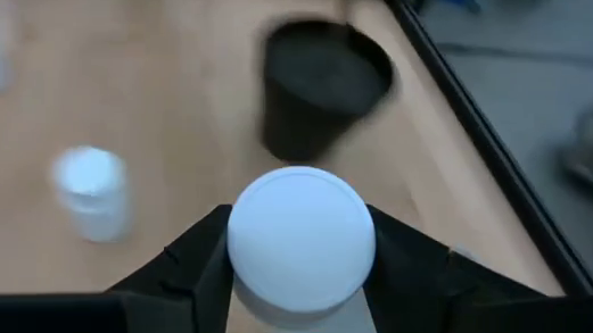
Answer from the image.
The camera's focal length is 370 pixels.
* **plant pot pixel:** (327,84)
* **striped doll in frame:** NO
